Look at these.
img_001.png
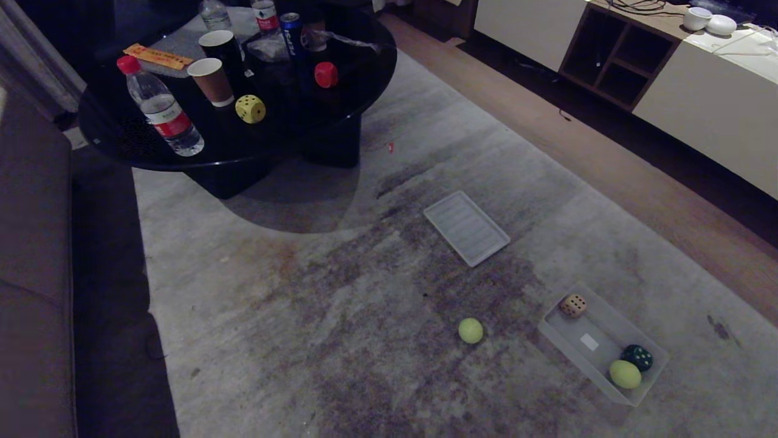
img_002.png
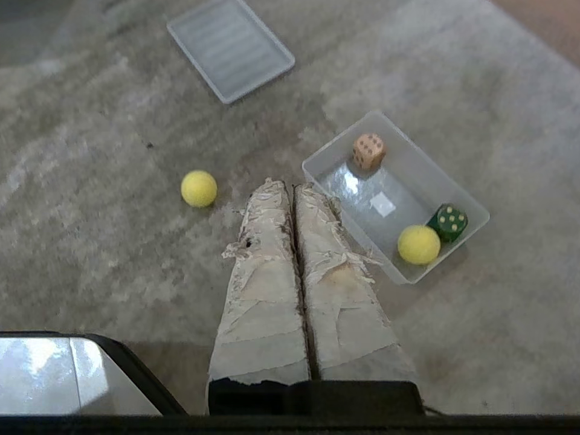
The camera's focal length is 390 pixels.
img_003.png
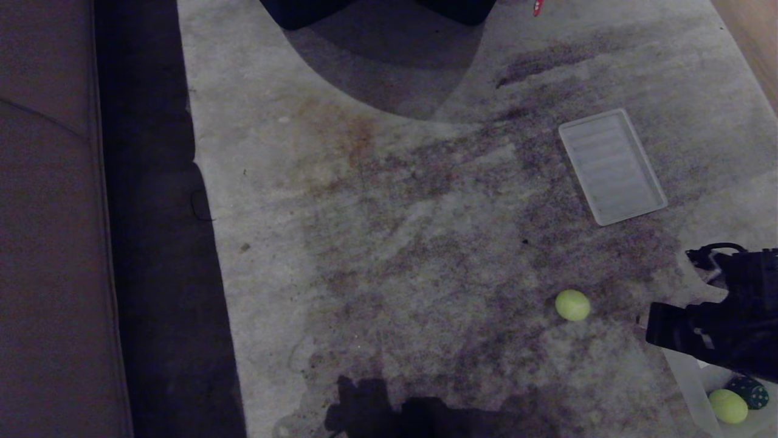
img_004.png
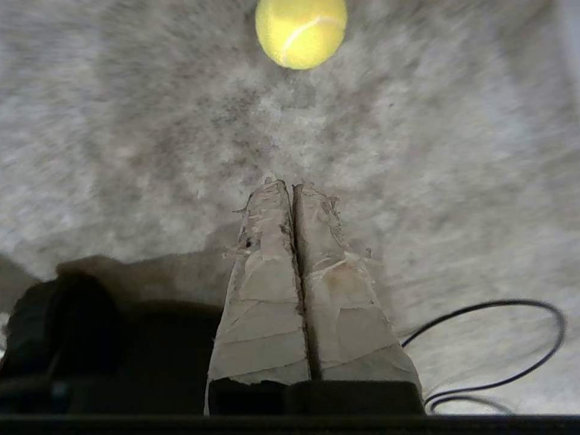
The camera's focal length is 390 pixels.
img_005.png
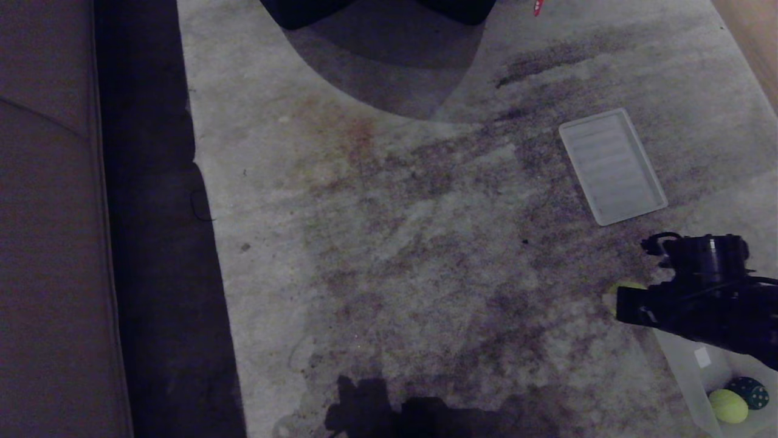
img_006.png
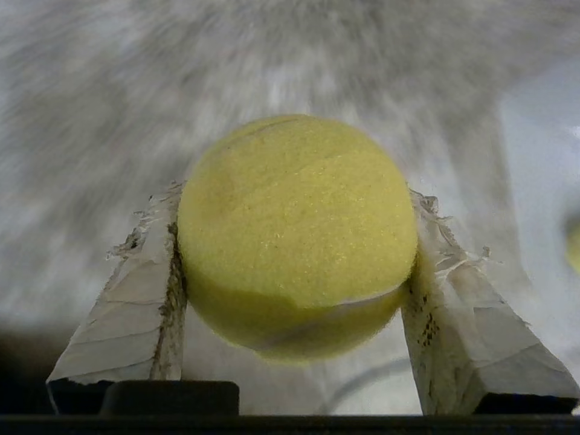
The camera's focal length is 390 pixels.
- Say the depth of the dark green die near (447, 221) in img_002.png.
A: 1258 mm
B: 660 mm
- B: 660 mm
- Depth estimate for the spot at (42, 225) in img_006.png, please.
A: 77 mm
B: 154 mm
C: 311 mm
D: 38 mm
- C: 311 mm
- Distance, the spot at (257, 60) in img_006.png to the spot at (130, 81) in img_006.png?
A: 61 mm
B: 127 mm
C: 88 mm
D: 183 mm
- C: 88 mm
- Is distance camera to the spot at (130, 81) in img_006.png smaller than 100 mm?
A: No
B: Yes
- A: No
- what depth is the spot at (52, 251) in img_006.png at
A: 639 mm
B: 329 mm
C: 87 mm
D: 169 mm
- B: 329 mm
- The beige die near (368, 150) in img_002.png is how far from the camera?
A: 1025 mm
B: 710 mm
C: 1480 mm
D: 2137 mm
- B: 710 mm
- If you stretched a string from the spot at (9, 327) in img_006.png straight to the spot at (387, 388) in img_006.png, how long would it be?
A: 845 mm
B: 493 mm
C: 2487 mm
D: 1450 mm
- B: 493 mm
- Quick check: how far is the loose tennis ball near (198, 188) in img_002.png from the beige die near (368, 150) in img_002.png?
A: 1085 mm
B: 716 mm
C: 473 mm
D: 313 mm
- D: 313 mm
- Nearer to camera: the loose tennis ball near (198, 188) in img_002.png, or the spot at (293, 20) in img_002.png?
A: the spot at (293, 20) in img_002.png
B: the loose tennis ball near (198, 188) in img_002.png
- B: the loose tennis ball near (198, 188) in img_002.png
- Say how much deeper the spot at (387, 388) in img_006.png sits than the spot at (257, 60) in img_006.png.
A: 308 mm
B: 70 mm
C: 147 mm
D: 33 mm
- A: 308 mm
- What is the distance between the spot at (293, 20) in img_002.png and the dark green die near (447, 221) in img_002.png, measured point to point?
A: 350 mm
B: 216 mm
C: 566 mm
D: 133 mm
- C: 566 mm
